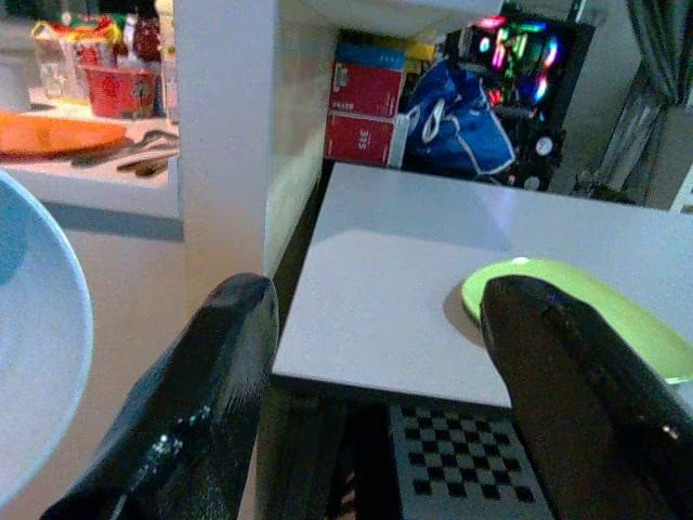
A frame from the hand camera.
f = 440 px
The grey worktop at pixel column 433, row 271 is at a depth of 543mm.
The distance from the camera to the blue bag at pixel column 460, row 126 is 1033mm.
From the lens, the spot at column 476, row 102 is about 1051mm away.
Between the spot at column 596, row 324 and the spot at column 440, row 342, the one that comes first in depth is the spot at column 596, row 324.
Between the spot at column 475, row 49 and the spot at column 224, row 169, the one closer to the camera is the spot at column 224, row 169.
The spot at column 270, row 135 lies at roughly 436mm from the camera.
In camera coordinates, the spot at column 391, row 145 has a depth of 1002mm.
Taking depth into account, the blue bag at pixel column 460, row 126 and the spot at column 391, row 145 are 178mm apart.
